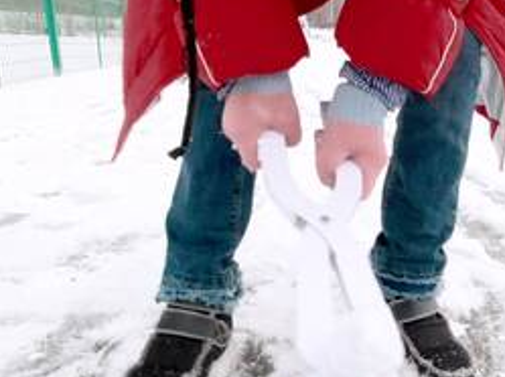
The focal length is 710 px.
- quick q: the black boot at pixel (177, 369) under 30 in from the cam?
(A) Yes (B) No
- (B)
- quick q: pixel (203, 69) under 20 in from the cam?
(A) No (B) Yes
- (A)
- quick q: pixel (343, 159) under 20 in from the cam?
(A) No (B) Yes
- (A)
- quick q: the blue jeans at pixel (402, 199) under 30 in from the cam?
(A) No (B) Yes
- (A)
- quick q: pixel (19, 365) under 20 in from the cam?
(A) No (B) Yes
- (A)
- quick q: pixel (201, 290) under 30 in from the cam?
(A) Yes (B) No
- (B)
